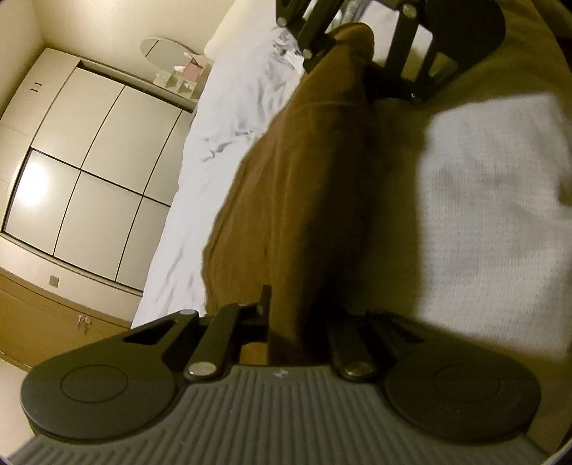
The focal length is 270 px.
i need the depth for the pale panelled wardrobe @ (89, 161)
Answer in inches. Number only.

67

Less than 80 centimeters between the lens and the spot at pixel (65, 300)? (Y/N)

N

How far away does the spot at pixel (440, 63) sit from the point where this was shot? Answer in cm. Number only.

15

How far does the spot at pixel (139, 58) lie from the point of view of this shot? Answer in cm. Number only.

161

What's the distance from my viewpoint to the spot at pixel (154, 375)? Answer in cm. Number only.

5

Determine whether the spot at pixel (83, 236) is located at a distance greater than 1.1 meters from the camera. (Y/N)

Y

